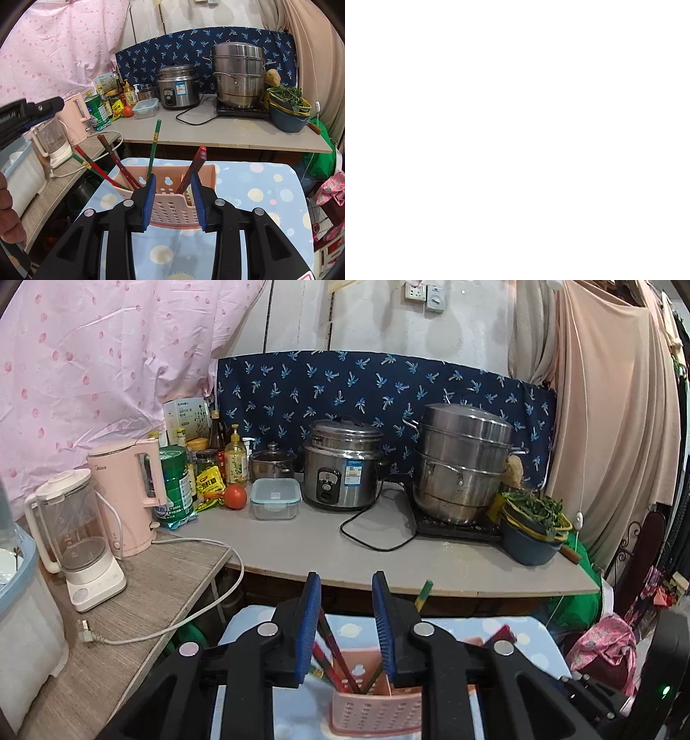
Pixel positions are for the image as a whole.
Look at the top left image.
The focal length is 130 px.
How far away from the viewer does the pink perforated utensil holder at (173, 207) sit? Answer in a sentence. The pink perforated utensil holder at (173, 207) has a depth from the camera of 0.216 metres.
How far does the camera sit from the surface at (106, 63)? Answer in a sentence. The surface at (106, 63) lies at roughly 0.861 metres from the camera.
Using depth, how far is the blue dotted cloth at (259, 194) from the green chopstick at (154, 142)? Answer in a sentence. Taking depth into account, the blue dotted cloth at (259, 194) and the green chopstick at (154, 142) are 0.305 metres apart.
